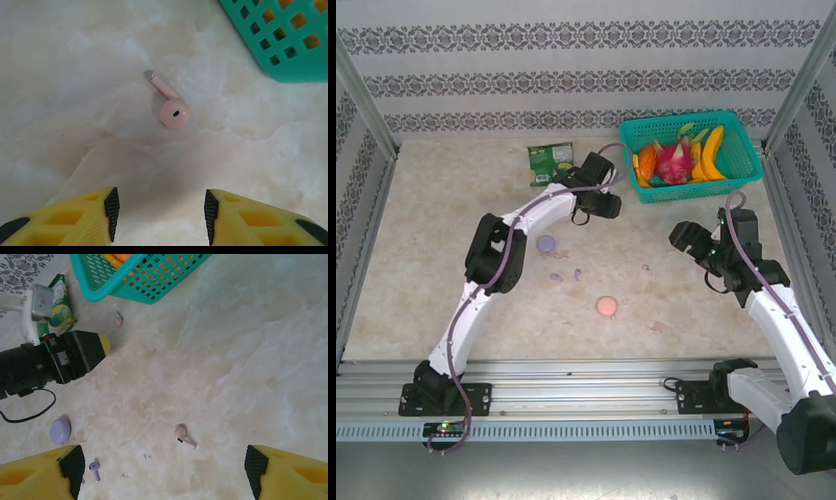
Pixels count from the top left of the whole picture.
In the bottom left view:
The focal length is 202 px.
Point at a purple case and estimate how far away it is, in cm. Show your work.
Position in the image: (59, 430)
Edges: (60, 418), (60, 444)
Size in pixels = 444 - 418 = 26 px
Real size ~ 4.9 cm
Distance = focal length * real size / size in pixels = 202 * 4.9 / 26 = 38.1 cm
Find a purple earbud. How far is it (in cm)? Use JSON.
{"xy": [95, 471], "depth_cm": 33.2}
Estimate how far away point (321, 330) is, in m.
0.199
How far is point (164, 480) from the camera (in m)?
0.268
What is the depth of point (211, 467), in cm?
23.7
